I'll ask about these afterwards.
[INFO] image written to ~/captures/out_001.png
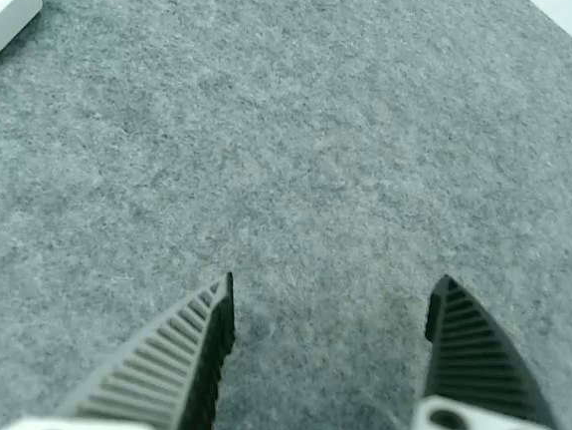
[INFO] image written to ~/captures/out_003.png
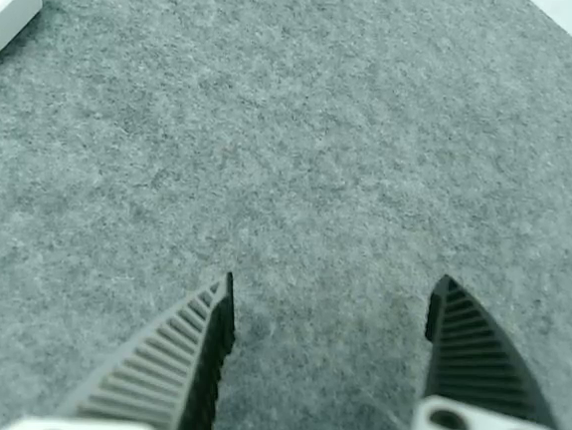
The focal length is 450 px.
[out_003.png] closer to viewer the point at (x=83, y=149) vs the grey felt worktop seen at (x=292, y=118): the point at (x=83, y=149)
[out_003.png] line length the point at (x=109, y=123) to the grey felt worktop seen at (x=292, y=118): 0.08 m
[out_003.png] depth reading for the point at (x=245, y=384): 0.16 m
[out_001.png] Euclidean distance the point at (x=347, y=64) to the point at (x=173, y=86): 0.10 m
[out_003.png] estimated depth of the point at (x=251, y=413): 0.16 m
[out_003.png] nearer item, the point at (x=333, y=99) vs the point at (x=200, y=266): the point at (x=200, y=266)
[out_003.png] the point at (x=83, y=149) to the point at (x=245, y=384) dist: 0.11 m
